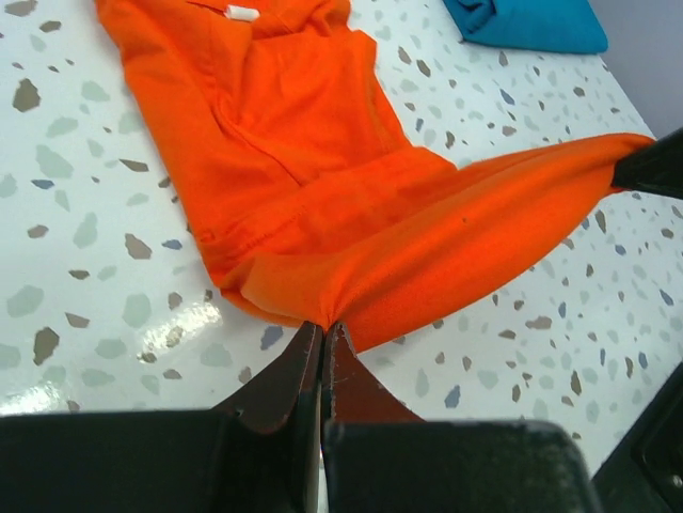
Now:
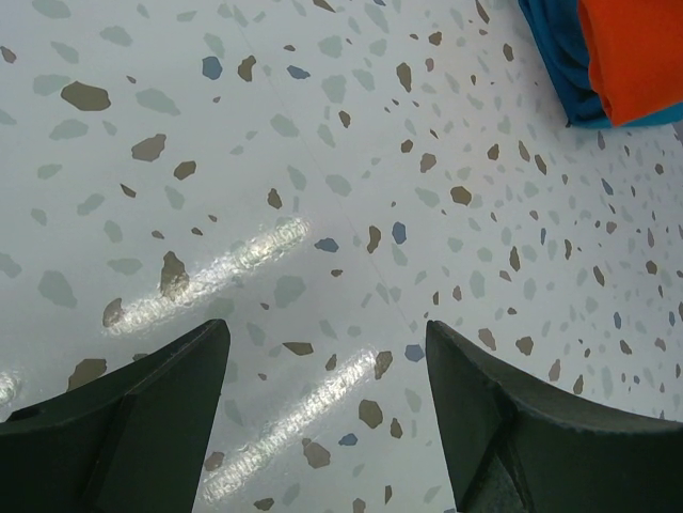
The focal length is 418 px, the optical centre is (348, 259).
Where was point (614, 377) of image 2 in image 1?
hidden
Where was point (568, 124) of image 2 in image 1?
[462, 41]
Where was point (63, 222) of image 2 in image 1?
out of view
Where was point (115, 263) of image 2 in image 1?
out of view
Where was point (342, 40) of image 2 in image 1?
out of view
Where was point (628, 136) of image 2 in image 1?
[539, 59]
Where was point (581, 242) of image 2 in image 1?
[467, 136]
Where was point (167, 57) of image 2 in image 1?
out of view
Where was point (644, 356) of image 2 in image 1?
hidden
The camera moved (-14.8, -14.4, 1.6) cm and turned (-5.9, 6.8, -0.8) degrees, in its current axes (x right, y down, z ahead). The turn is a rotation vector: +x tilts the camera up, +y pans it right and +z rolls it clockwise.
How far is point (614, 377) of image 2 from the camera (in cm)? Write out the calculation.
Same point in image 1: hidden, so can't triangulate
Depth ≈ 37.0 cm
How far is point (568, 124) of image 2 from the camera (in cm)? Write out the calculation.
Same point in image 1: (462, 41)
Lens distortion: small
With the camera's turn undone = (462, 41) rotated by (5.9, -6.8, 0.8) degrees = (419, -9)
Shift in x = 419 - 568 = -149 px
Pixels from centre = 419 - 348 = 71 px
Depth = (focal length · move right - pixels from centre · move ahead) / shift = (418 · (-14.8) - 71 · 1.6) / (-149) = (-6186.4 - 113.6) / (-149) = -6300 / (-149) = 42.3 cm
